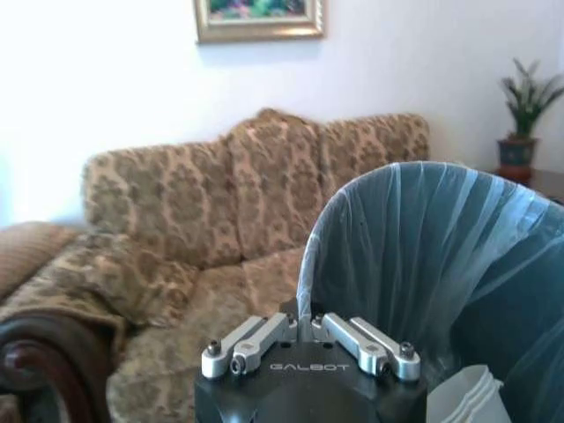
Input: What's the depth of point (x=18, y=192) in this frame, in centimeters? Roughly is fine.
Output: 159 cm.
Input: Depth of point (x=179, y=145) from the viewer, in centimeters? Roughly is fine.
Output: 154 cm.
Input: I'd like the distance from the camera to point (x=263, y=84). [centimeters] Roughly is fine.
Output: 185 cm.
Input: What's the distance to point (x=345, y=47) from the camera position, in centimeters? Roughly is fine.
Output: 195 cm.
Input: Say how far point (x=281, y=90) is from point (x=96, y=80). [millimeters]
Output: 1077 mm.
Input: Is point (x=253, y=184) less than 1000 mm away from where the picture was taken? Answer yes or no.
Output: No.
